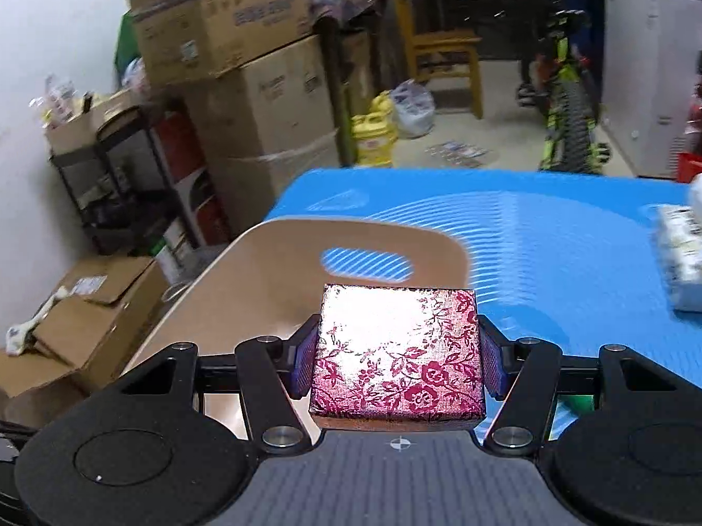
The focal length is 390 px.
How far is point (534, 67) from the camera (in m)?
1.643
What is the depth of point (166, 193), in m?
0.972
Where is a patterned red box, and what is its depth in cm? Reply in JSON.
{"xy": [398, 354], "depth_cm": 11.2}
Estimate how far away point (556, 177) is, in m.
0.543
